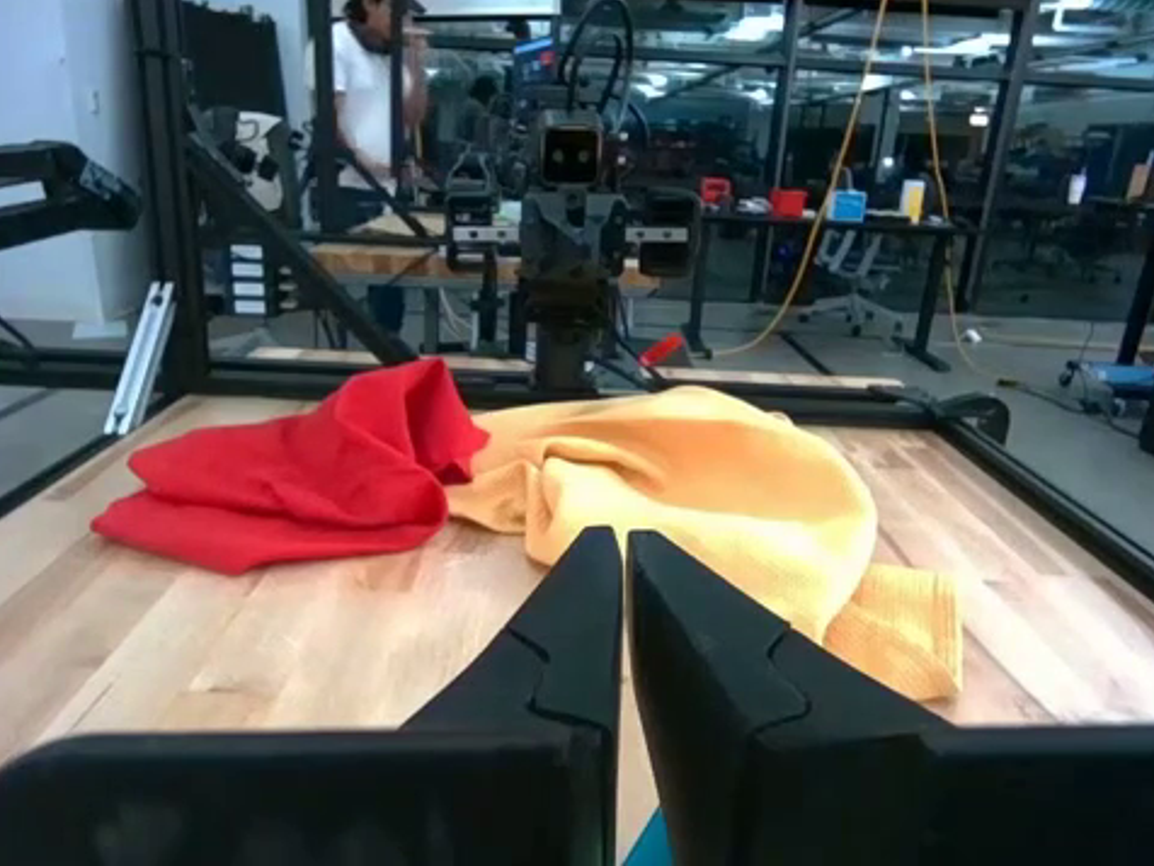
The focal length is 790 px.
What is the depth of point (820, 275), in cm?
503.2
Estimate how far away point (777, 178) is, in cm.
471.6
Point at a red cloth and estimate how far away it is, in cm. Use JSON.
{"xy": [309, 486], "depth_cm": 52.7}
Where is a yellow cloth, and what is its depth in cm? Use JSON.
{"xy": [680, 464], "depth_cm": 57.9}
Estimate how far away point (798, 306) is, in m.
5.113
